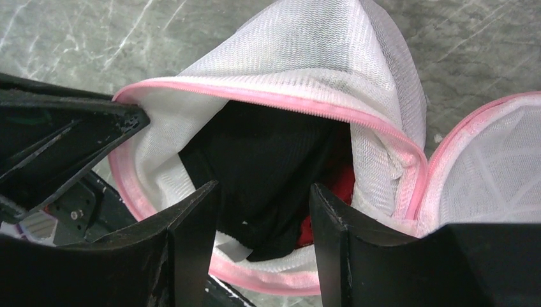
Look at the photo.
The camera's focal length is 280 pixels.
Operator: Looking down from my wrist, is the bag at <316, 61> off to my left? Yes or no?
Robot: No.
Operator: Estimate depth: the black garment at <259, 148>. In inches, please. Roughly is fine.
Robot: 6
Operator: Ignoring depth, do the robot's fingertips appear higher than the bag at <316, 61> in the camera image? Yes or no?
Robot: No.
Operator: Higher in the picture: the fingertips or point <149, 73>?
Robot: Point <149, 73>.
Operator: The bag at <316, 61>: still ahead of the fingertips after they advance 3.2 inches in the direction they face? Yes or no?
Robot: No.
